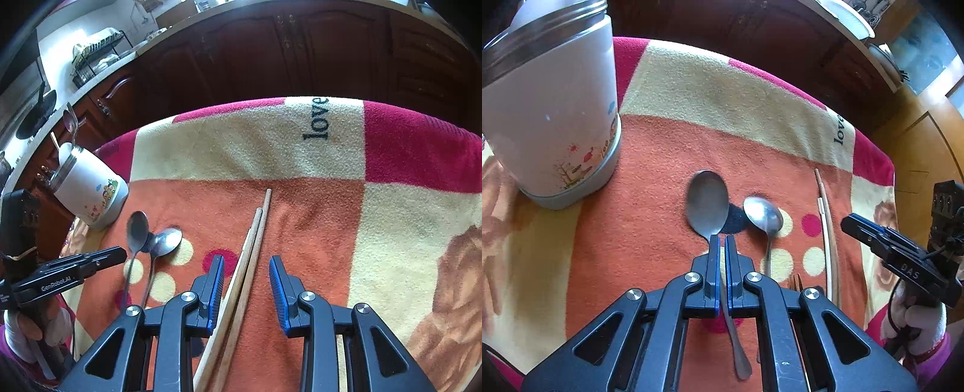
Input: What's the depth to the spot at pixel (278, 208)?
A: 28.3 centimeters
B: 16.9 centimeters
Output: B
Input: I'm trying to figure out if the jar near (91, 190) or the chopsticks near (253, 241) is closer to the camera. Which?
A: the chopsticks
B: the jar
Output: A
Input: Work out how far the spot at pixel (388, 266) is from the camera's viewpoint.
A: 11.2 centimeters
B: 7.9 centimeters
Output: A
Input: Between the jar near (91, 190) and the chopsticks near (253, 241), what's the distance?
A: 103.3 centimeters
B: 24.2 centimeters
C: 50.0 centimeters
Output: B
Input: camera to the spot at pixel (191, 235) distance pls
A: 18.7 centimeters
B: 33.3 centimeters
Output: A
Input: Which sits closer to the camera, the spot at pixel (315, 231) or the spot at pixel (355, 308), in this frame?
A: the spot at pixel (315, 231)
B: the spot at pixel (355, 308)
Output: B
Input: Which is further into the scene, the spot at pixel (271, 121) or the spot at pixel (166, 173)?
A: the spot at pixel (166, 173)
B: the spot at pixel (271, 121)
Output: A
